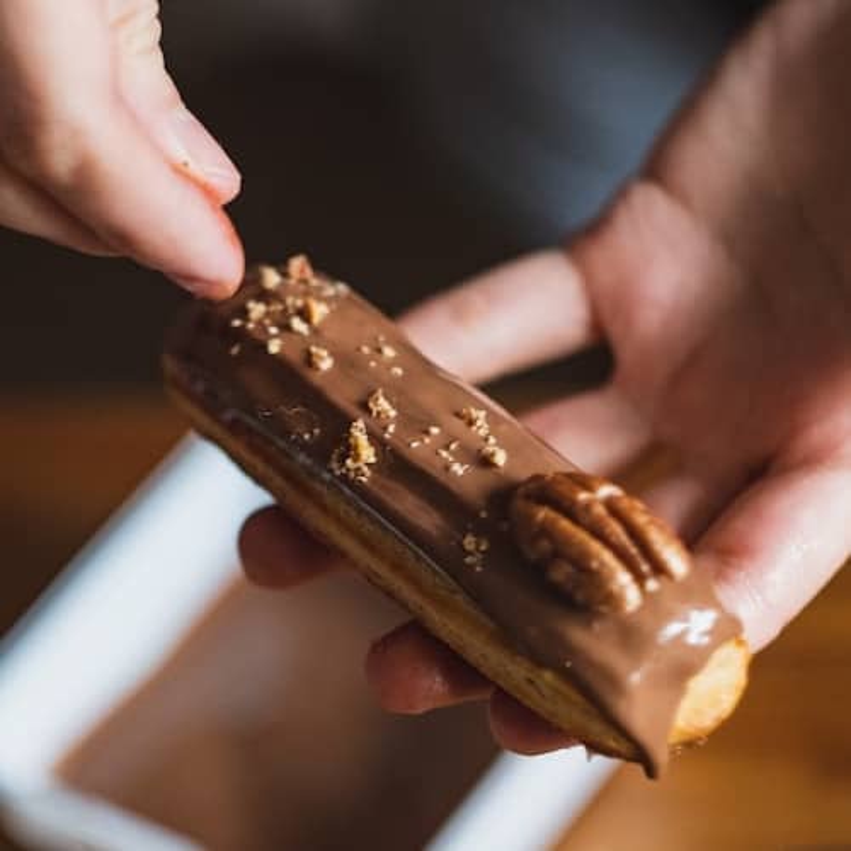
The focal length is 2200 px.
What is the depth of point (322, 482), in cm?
37.6
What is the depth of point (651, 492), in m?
0.436
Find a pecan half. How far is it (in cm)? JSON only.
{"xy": [594, 540], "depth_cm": 34.7}
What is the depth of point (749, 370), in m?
0.447
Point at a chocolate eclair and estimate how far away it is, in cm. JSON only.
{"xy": [460, 513], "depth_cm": 35.9}
